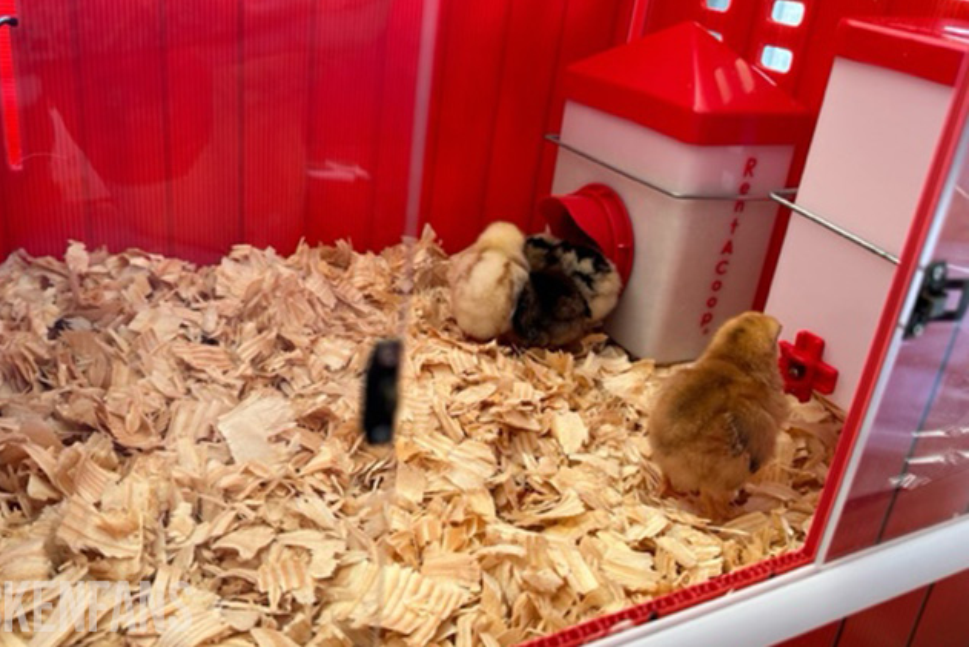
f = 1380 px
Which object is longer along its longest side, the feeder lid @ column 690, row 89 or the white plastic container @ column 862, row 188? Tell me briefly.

I think the white plastic container.

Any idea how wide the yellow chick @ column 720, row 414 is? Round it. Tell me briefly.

Just about 0.06 m.

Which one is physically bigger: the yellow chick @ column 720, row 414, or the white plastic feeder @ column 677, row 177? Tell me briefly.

The white plastic feeder, I'd say.

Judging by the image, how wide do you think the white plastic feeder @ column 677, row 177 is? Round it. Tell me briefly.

I'd put it at 0.13 m.

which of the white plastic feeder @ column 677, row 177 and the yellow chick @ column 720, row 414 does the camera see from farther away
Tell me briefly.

My answer is the white plastic feeder.

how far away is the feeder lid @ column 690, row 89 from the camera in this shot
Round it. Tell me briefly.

0.77 m.

